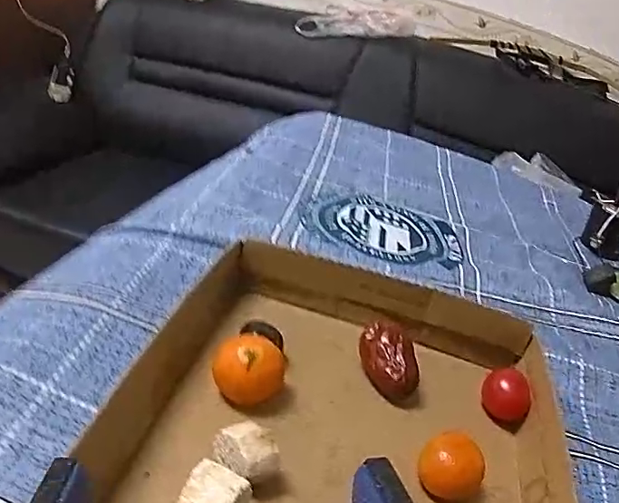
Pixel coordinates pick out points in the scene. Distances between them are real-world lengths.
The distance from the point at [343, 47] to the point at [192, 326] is 126.5 centimetres.
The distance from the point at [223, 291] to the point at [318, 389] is 8.3 centimetres.
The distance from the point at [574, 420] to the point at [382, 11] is 141.9 centimetres.
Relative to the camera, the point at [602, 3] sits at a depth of 136.8 centimetres.
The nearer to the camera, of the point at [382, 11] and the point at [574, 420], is the point at [574, 420].
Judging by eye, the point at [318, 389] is 29.3 centimetres from the camera.
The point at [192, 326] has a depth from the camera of 28.7 centimetres.
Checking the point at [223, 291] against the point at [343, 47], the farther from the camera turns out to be the point at [343, 47].
